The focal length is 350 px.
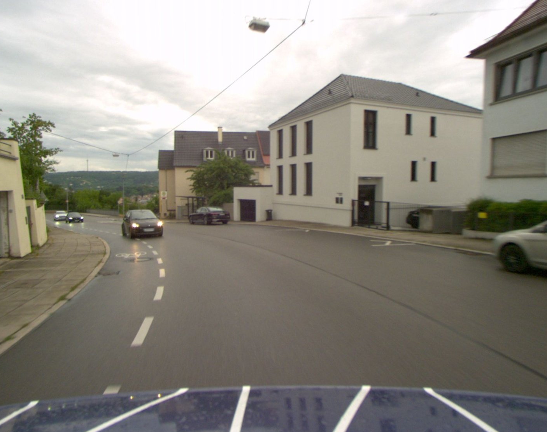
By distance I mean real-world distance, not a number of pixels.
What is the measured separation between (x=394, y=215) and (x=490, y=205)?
27.5ft

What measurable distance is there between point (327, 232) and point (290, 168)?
9.44m

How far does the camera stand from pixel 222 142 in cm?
4769

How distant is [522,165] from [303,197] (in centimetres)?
1388

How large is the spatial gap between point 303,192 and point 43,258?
58.7 ft

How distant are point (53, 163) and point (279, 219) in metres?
17.5

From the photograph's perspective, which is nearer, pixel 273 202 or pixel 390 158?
pixel 390 158

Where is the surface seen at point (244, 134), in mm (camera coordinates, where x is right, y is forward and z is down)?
(-4473, 51087, -11894)

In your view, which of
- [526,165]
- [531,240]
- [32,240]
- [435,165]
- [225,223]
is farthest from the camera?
[225,223]

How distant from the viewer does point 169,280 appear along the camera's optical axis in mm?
8039

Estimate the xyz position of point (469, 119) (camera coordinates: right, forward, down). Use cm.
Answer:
(1334, 2535, -668)

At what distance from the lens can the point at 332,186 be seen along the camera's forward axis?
22.7m

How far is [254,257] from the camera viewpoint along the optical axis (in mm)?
10630

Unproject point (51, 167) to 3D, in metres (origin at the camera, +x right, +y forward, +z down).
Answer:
(-10.63, 16.08, -2.32)

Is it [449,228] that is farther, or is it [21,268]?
[449,228]

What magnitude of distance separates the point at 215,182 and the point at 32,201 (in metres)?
27.4

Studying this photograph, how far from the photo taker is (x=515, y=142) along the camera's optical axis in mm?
14308

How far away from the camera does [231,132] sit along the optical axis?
4966 centimetres

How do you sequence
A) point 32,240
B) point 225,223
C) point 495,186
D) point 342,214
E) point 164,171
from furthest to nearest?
point 164,171 > point 225,223 > point 342,214 > point 495,186 > point 32,240

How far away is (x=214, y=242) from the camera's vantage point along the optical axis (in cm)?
1536

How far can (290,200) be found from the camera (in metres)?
27.5

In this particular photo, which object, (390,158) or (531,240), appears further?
(390,158)

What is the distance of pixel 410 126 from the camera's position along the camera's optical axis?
2321 cm
